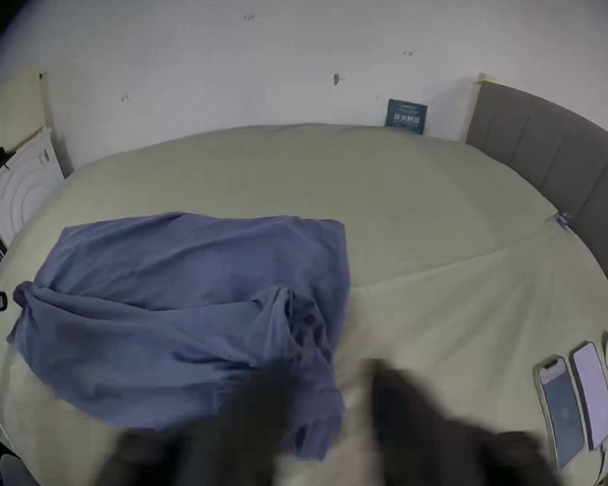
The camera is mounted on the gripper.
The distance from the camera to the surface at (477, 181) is 16.4 inches.
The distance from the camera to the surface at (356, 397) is 6.0 inches.
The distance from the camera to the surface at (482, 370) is 5.9 inches.
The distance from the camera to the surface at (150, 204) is 15.6 inches.
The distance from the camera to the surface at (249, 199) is 14.8 inches.
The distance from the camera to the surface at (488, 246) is 10.4 inches.
